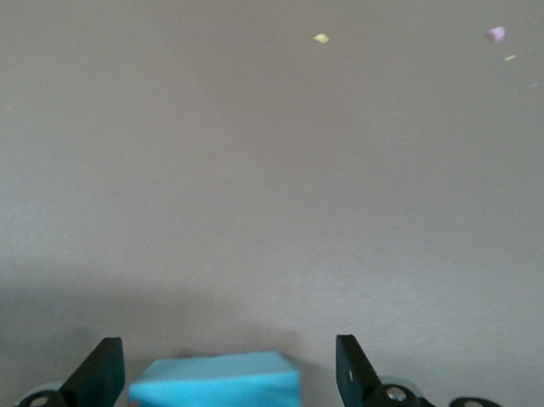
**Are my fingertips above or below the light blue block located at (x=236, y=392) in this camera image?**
above

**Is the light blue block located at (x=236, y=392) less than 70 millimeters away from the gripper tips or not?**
yep

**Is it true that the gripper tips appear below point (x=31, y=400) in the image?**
nope

